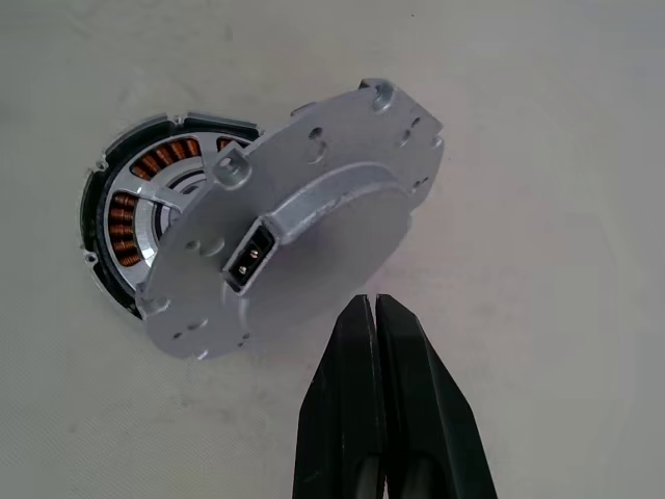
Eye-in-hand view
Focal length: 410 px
> quick check: the point at <298, 219> or the point at <103, 228> closer to cam?
the point at <298, 219>
> Any idea how far the lid located at <302, 230> is from the point at <103, 228> in inches? Round it.
about 4 in
> What distance separates the lid located at <302, 230> from the camera in inches? Round it.
about 4 in
> How far away does the point at <46, 439> sit from the point where this was shot in inches? Round it.
about 5 in
> How much farther from the viewer is the point at <156, 212> than the point at <233, 225> in inches? Round it.
about 3 in
> Is the point at <355, 240> set back farther from the camera than the point at <423, 427>?
yes
